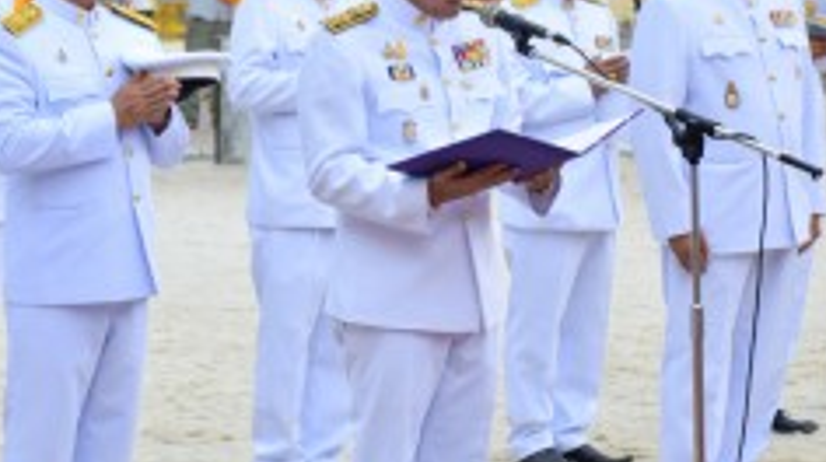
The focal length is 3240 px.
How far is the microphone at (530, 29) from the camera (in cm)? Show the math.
Opposite edges: (481, 7), (579, 53)
Actual size across the line of sight ≈ 24.6 cm
Apparent size = √((579 − 481)² + (53 − 7)²) = 108 px
Distance = focal length × actual size / apparent size = 3240 × 24.6 / 108 = 738.0 cm
